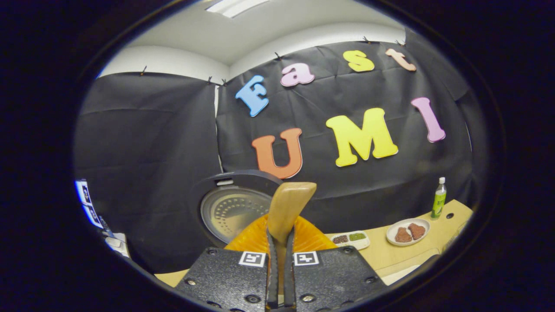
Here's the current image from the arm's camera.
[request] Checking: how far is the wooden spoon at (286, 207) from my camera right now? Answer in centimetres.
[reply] About 10.1 centimetres.
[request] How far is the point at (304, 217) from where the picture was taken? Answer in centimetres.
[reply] About 70.0 centimetres.
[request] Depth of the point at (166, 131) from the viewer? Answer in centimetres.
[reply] About 65.5 centimetres.
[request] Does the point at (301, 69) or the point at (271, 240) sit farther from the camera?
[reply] The point at (301, 69).
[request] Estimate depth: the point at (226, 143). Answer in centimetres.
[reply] About 92.0 centimetres.
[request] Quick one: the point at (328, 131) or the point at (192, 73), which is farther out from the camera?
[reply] The point at (192, 73).
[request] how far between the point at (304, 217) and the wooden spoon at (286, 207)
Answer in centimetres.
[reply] About 69.7 centimetres.
